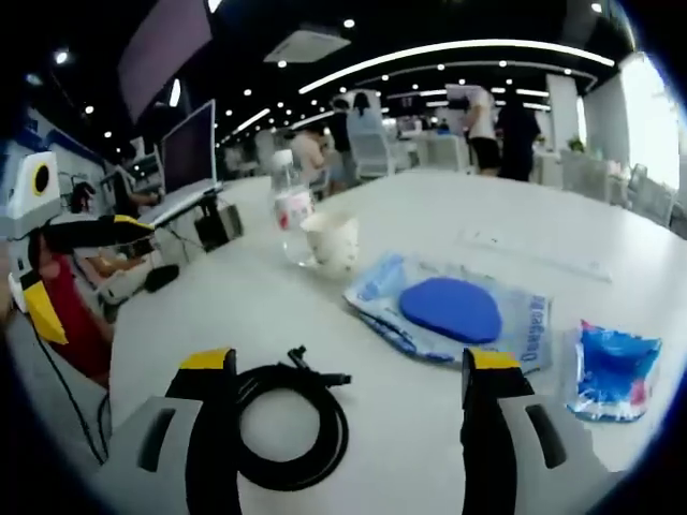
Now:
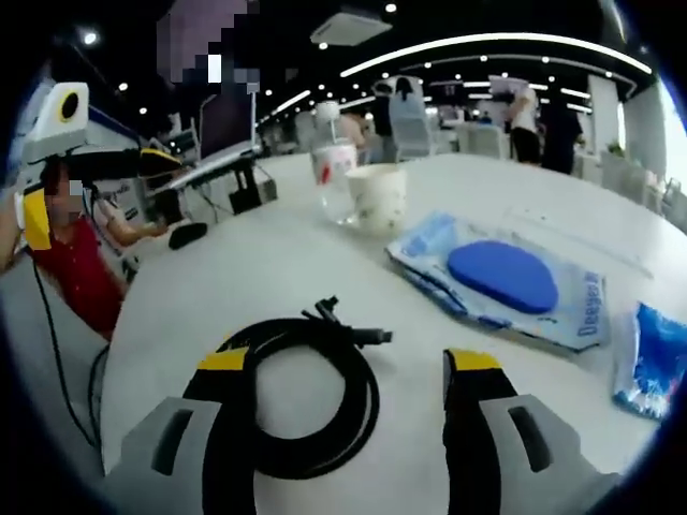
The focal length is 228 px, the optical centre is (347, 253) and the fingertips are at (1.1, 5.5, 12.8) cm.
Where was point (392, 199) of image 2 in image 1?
[345, 247]
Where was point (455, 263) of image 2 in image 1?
[406, 304]
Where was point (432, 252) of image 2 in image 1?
[384, 295]
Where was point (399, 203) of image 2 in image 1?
[353, 249]
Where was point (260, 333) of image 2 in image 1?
[244, 379]
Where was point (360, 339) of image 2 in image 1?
[327, 381]
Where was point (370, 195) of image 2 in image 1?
[325, 247]
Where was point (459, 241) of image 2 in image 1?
[409, 282]
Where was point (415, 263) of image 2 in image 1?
[369, 307]
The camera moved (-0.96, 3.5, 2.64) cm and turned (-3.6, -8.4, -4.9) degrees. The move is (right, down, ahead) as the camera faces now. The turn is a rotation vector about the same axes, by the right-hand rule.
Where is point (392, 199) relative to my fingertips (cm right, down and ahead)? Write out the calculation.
Same point in image 1: (345, 247)
Lens distortion: small
Without the rotation = (345, 247) rotated by (3.6, 8.4, 4.9) degrees = (380, 234)
Disparity in y = 234 − 199 = 35 px
Pixels from centre = 234 − 253 = -19 px
Depth = (focal length × move down − pixels from centre × move ahead) / disparity = (228 × 3.5 − (-19) × 2.64) / 35 = (798 − (-50.16)) / 35 = 848.16 / 35 = 24.2 cm
Right of the camera ≈ 4.9 cm
Down from the camera ≈ -5.9 cm
From the fingertips = (right, down, depth) − fingertips = (4.9, -5.9, 24.2) − (1.1, 5.5, 12.8) = (3.8, -11.4, 11.4) cm
Between the fingers? no
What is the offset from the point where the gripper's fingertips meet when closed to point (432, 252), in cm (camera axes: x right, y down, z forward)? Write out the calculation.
Same point in image 1: (384, 295)
Lens distortion: small
Without the rotation = (384, 295) rotated by (3.6, 8.4, 4.9) degrees = (416, 286)
Disparity in y = 286 − 252 = 34 px
Pixels from centre = 286 − 253 = 33 px
Depth = (focal length × move down − pixels from centre × move ahead) / disparity = (228 × 3.5 − 33 × 2.64) / 34 = (798 − 87.12) / 34 = 710.88 / 34 = 20.9 cm
Right of the camera ≈ 8.1 cm
Down from the camera ≈ 0.0 cm
From the fingertips = (right, down, depth) − fingertips = (8.1, 0.0, 20.9) − (1.1, 5.5, 12.8) = (7.0, -5.5, 8.1) cm
Between the fingers? no
